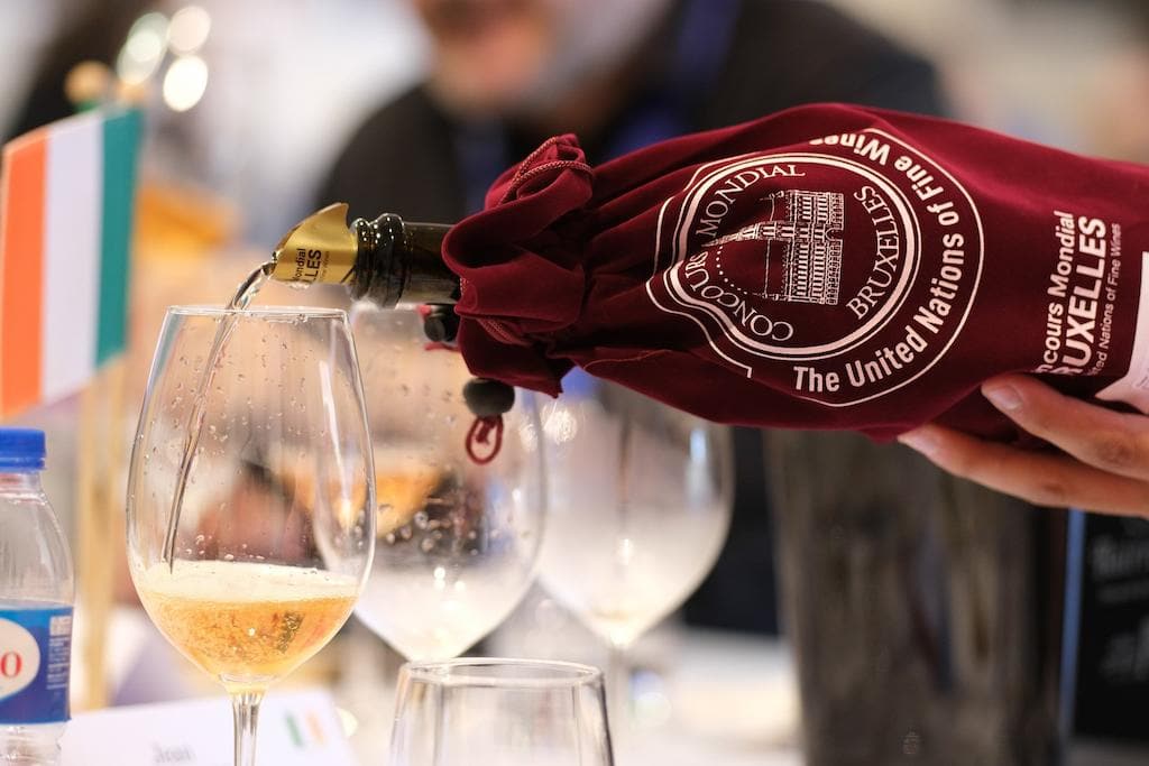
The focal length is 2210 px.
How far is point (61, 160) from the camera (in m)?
0.93
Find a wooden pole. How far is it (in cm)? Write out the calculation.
Pixel: (100, 523)
Edge pixels: (93, 709), (107, 365)
Span in the image = √((107 - 93)² + (709 - 365)²) = 344 px
Physical span ≈ 15.5 cm
Depth = focal length × physical span / span in the image = 2210 × 15.5 / 344 = 99.6 cm
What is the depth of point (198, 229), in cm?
118.7
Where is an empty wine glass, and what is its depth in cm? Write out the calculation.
Pixel: (628, 509)
Edge pixels: (618, 712), (632, 391)
Span in the image = √((632 - 618)² + (712 - 391)²) = 321 px
Physical span ≈ 13.5 cm
Depth = focal length × physical span / span in the image = 2210 × 13.5 / 321 = 92.9 cm
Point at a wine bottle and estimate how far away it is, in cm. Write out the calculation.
Pixel: (369, 258)
Edge pixels: (279, 245), (457, 277)
Span in the image = √((457 - 279)² + (277 - 245)²) = 181 px
Physical span ≈ 5.6 cm
Depth = focal length × physical span / span in the image = 2210 × 5.6 / 181 = 68.4 cm
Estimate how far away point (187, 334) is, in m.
0.69
